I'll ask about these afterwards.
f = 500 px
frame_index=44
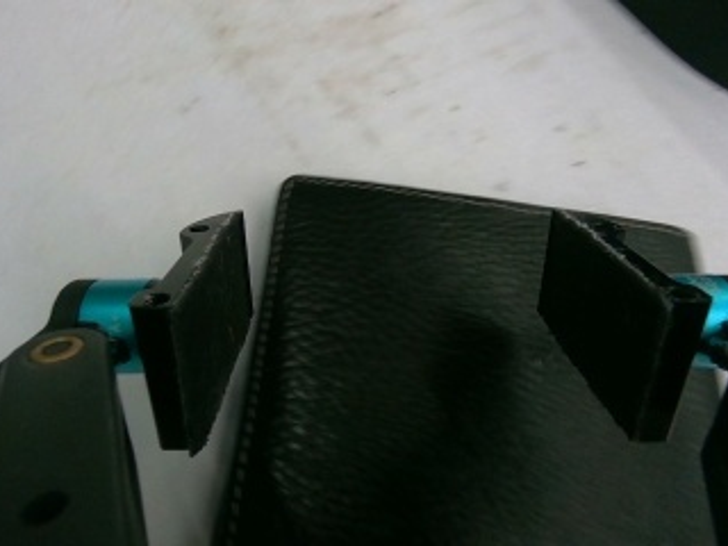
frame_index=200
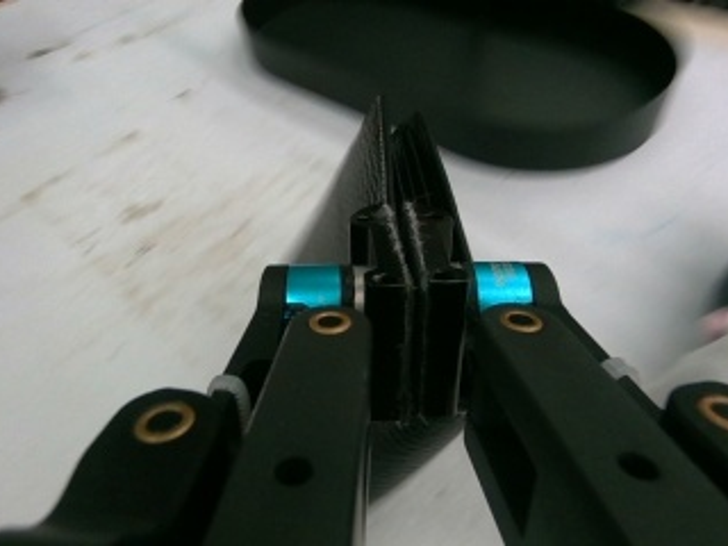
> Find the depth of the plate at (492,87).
305 mm.
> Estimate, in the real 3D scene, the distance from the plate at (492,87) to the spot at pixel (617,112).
73 mm.
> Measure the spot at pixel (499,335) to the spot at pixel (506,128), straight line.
192 mm.
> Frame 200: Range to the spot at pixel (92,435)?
186 mm.
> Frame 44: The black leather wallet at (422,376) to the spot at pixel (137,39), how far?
128 mm.
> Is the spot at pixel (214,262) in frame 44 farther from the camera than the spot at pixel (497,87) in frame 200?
Nope.
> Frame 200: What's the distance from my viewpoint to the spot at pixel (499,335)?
74 mm.
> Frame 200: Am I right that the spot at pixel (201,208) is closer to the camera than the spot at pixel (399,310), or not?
Nope.
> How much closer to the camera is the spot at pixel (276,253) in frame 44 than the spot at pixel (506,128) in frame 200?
119 mm.
